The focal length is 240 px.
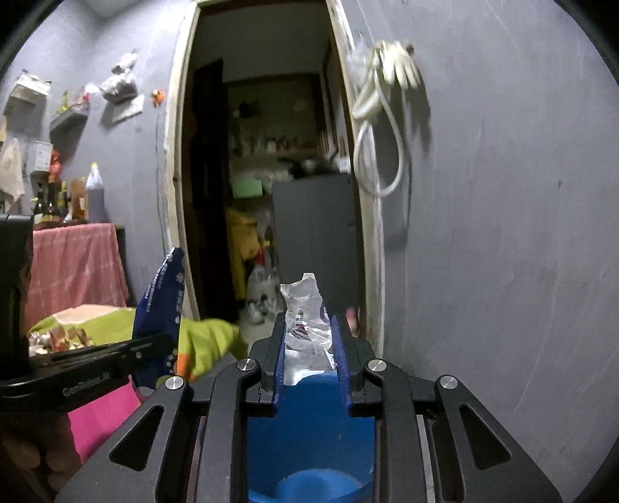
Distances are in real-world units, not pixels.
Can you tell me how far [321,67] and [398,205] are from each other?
1837 mm

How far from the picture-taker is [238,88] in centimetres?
180.0

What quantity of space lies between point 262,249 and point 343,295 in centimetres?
79.1

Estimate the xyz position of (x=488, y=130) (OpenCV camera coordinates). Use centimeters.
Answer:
(36.6, -25.6, 32.1)

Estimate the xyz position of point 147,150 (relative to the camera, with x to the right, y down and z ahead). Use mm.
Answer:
(-604, -407, 687)

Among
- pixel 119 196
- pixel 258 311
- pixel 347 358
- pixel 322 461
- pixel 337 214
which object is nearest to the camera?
pixel 347 358

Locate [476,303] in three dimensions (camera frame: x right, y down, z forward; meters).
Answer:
(0.395, 0.107, 0.443)

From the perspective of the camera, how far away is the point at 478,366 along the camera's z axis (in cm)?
41.5

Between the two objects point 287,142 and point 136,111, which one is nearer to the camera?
point 136,111

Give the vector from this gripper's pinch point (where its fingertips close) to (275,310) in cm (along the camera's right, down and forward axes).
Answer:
(-21.3, 31.8, 143.1)

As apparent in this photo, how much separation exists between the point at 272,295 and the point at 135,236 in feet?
3.585

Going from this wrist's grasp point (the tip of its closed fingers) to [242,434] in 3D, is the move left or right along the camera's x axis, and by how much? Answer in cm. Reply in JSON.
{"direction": "left", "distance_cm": 1.9}

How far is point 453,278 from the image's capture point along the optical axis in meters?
0.535

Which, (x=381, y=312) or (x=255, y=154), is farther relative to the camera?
(x=255, y=154)

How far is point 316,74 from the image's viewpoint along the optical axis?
178.0 centimetres

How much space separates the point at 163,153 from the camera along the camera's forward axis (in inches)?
27.67

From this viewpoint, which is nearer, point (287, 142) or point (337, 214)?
point (337, 214)

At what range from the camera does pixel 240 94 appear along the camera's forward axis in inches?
71.51

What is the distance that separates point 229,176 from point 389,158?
1521 millimetres

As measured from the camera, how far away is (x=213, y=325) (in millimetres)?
353

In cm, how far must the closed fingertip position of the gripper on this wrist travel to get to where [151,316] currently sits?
12.5

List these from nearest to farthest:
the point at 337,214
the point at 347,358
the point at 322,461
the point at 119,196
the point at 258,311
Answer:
the point at 347,358 < the point at 322,461 < the point at 119,196 < the point at 337,214 < the point at 258,311

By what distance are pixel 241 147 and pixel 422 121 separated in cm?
171.5

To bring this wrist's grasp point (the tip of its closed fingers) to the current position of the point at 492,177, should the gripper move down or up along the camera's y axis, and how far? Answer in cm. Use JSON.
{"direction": "up", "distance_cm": 19.9}

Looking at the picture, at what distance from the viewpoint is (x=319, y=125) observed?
6.149ft

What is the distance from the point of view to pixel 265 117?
73.99 inches

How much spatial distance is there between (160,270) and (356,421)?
0.387 m
